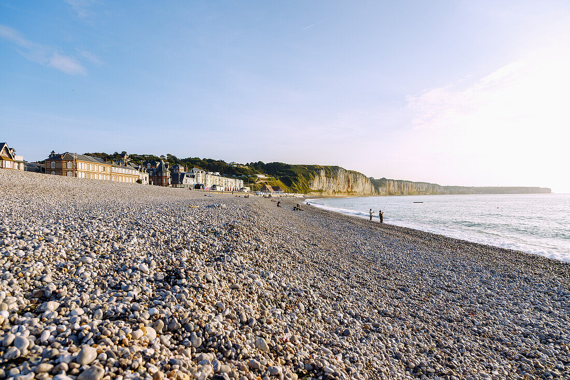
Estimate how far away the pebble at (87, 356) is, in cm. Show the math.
Edge pixels: (77, 355), (97, 355)
Physical span ≈ 23.5 cm
Span in pixels = 97 - 77 = 20 px
Focal length ≈ 250 px
Depth = focal length · physical span / span in pixels = 250 · 23.5 / 20 = 293.8 cm
